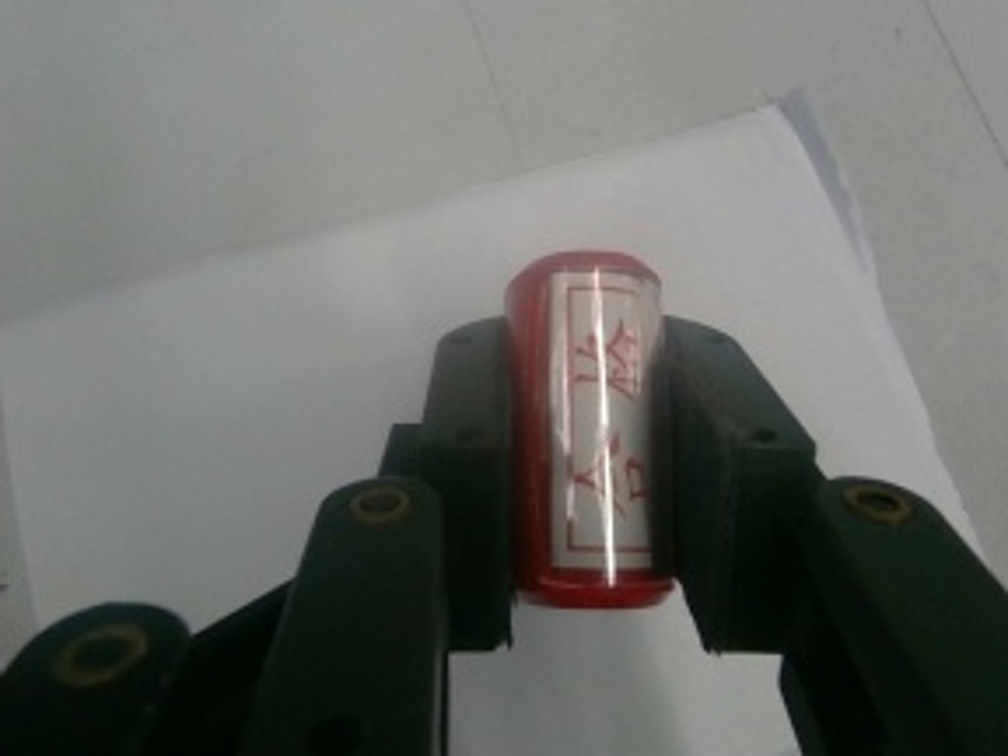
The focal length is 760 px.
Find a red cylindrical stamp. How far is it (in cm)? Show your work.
Pixel: (582, 313)
Edges: (584, 253), (594, 606)
Size in the image = sqrt((594 - 584)^2 + (606 - 253)^2) = 353 px
Actual size ≈ 4.4 cm
Distance from the camera = focal length * actual size / size in the image = 760 * 4.4 / 353 = 9.5 cm
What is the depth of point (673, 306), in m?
0.137
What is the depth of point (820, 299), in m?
0.138
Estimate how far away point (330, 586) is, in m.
0.060
